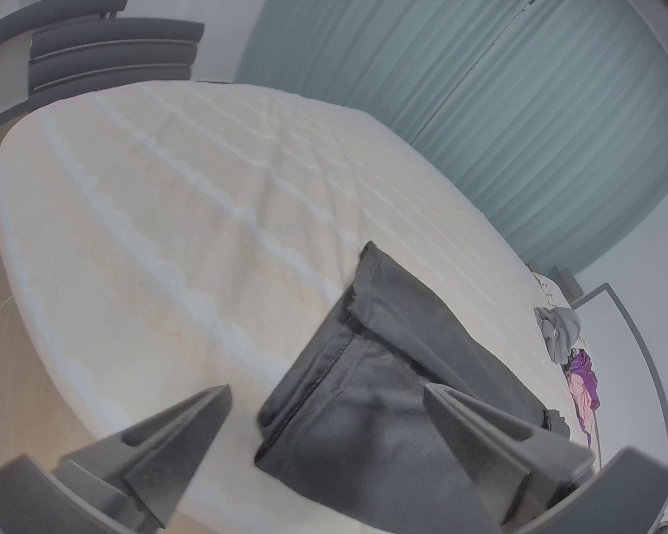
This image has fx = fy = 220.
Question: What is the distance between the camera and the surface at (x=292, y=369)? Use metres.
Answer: The camera is separated from the surface at (x=292, y=369) by 0.118 m.

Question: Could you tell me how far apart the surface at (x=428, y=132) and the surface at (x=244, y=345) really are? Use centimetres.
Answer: Measured point to point, the surface at (x=428, y=132) and the surface at (x=244, y=345) are 166.0 cm apart.

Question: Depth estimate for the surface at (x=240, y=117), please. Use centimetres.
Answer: The surface at (x=240, y=117) appears at a camera distance of 29.0 cm.

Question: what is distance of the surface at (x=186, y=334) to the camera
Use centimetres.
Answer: The surface at (x=186, y=334) lies at roughly 9.8 cm from the camera.

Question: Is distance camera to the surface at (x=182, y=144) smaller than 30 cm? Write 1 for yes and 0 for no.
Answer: 1

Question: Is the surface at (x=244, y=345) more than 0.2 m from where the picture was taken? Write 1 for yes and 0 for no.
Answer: 0

